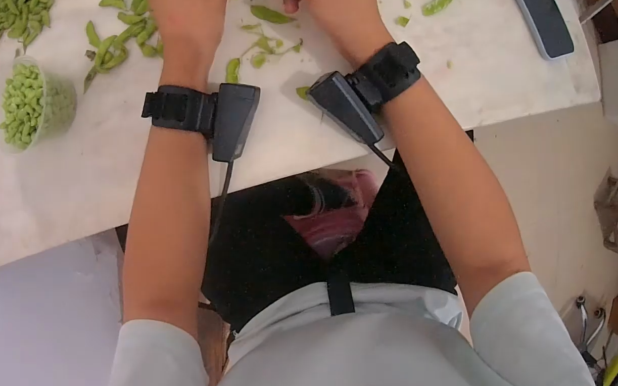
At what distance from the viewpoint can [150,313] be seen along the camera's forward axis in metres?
0.242

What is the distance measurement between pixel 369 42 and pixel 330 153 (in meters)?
0.114

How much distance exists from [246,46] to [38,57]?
29.7cm

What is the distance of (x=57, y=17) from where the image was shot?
25.8 centimetres

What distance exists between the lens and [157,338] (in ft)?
0.726

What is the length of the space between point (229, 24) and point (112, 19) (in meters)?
0.143

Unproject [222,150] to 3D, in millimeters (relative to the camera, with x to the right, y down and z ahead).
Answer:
(-73, -37, 259)

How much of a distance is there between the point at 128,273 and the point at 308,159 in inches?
7.99

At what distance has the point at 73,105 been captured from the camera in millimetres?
279

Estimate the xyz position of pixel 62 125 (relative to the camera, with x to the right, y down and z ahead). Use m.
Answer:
(-0.275, -0.083, 0.265)

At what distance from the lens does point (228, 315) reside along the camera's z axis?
48.4 centimetres

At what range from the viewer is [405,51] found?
0.223m

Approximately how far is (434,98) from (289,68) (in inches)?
5.30

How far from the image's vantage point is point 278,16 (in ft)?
0.870

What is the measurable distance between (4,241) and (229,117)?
45.4 centimetres

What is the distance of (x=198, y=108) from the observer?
9.44 inches

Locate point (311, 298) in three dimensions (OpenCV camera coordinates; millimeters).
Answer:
(6, 145, 411)

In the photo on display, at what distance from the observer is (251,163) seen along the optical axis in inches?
11.63
